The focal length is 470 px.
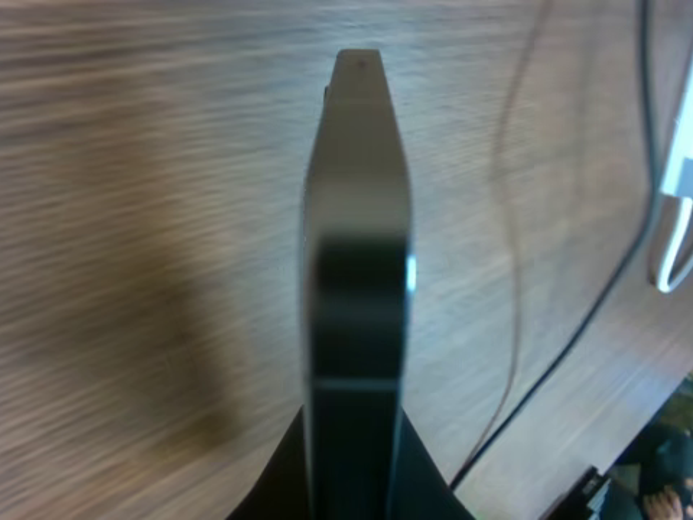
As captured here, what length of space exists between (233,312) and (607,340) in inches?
13.65

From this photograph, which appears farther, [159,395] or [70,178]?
[159,395]

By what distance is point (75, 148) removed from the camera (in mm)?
100

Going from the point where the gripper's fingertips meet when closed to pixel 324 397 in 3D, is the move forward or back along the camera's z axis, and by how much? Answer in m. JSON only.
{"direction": "back", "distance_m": 0.047}

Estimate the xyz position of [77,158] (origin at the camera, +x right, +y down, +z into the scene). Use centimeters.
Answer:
(-5.8, -2.2, 10.1)

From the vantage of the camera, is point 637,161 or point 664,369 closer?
point 637,161

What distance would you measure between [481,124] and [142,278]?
0.14 meters

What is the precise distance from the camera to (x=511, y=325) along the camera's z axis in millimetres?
259

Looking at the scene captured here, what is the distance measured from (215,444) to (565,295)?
23.1cm

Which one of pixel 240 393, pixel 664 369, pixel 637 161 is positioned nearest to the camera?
pixel 240 393

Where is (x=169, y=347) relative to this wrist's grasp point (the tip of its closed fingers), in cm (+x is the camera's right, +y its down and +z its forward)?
(-4.9, -1.0, 3.5)

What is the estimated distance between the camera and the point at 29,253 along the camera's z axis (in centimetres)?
10.1

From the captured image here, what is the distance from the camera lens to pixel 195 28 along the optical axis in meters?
0.11

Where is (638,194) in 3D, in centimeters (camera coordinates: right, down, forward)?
(19.7, -4.4, 31.2)

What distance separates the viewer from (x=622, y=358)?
0.43 metres

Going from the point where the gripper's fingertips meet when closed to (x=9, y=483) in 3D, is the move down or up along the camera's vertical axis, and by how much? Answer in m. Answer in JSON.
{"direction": "down", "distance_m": 0.022}

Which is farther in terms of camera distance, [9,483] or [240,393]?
[240,393]

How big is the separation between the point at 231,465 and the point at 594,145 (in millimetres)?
232

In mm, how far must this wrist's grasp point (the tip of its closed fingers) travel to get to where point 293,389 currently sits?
76

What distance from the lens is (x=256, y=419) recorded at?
0.16 m

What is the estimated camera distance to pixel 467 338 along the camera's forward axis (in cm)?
23.3

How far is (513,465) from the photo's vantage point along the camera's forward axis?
0.34 meters

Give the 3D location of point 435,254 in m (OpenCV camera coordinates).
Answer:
(0.036, -0.002, 0.192)

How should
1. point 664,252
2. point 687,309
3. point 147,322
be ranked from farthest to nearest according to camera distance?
point 687,309 → point 664,252 → point 147,322

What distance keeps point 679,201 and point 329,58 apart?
1.163 feet

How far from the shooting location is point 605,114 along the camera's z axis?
0.24m

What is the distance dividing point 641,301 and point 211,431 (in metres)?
0.39
